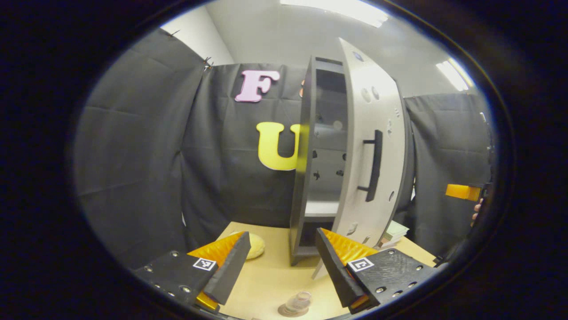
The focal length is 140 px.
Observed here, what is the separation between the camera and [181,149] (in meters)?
0.817

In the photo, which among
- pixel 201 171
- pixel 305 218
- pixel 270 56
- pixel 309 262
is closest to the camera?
pixel 305 218

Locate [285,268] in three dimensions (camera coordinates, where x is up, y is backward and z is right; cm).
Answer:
(-52.4, -46.2, 0.5)

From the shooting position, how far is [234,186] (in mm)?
839

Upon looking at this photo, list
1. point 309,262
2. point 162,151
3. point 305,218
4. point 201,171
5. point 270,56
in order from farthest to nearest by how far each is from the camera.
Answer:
point 270,56, point 201,171, point 162,151, point 309,262, point 305,218

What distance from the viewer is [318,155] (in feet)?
2.315

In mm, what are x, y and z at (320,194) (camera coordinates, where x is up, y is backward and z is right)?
(-173, -652, 175)

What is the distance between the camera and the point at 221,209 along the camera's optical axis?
2.828ft

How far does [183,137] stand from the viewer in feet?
2.646

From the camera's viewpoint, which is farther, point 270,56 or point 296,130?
point 270,56

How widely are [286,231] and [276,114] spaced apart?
0.860 m

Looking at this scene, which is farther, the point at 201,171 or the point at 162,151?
the point at 201,171

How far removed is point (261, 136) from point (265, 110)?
212 mm

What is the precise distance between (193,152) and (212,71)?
792 mm

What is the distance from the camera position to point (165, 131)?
60.8 centimetres

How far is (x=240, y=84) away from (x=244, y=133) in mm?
455

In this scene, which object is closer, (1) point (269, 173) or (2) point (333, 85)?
(2) point (333, 85)

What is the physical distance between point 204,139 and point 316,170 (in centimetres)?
73.9

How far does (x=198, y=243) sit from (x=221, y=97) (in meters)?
1.339

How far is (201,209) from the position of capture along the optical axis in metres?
0.852

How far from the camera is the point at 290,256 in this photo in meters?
0.552

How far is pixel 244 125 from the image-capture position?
0.862 m

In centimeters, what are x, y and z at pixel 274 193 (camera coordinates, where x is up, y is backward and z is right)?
(-21.0, -84.6, -5.8)
